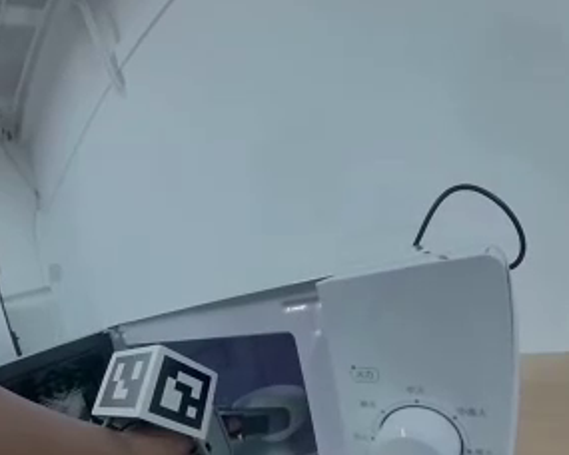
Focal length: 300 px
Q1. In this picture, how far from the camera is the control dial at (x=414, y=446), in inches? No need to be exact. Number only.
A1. 4

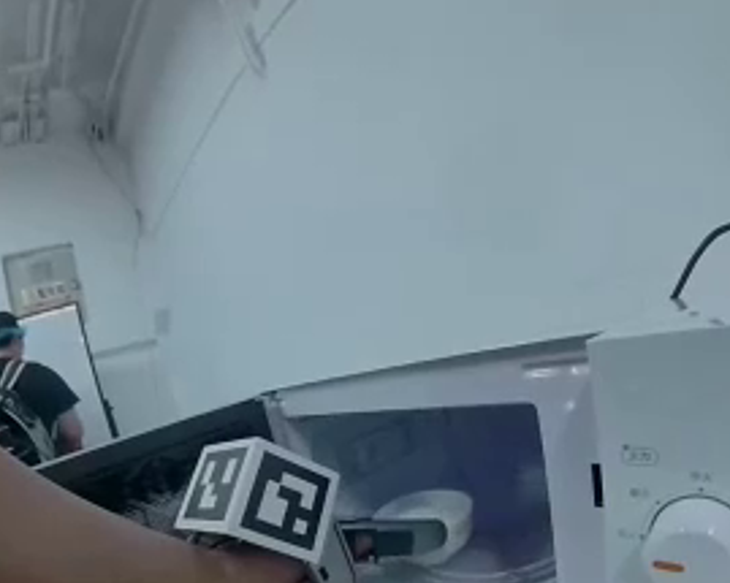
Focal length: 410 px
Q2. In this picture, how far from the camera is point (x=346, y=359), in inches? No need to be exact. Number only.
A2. 47

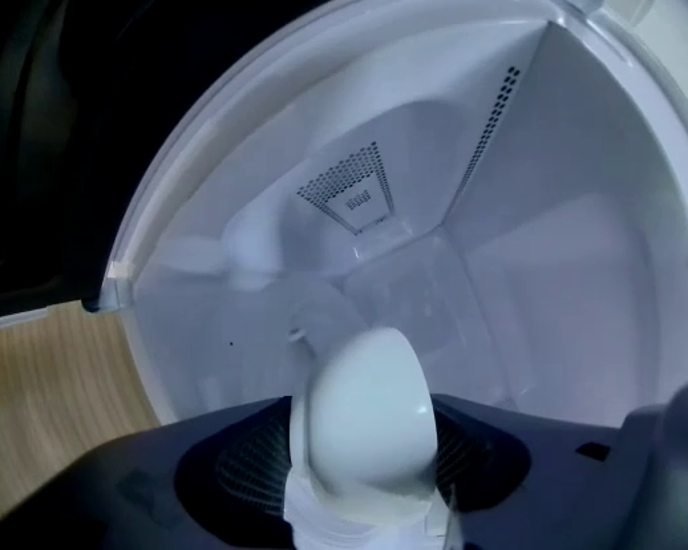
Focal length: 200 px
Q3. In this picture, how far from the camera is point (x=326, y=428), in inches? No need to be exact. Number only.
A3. 2

